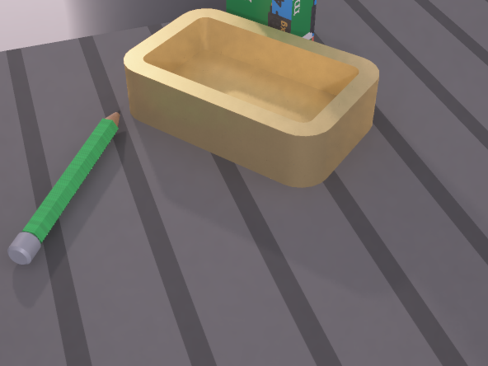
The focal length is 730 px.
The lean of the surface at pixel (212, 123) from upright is 0 degrees.
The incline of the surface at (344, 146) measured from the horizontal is 90 degrees.
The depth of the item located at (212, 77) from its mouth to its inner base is 0.017 m.
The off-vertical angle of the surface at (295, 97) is 90 degrees.
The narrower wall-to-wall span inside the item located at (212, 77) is 0.046 m.
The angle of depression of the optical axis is 42 degrees.
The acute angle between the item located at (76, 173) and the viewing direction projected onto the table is 16 degrees.
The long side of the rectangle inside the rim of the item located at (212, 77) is 0.082 m.
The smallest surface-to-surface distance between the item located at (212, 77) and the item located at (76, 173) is 0.005 m.
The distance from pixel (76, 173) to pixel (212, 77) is 0.084 m.
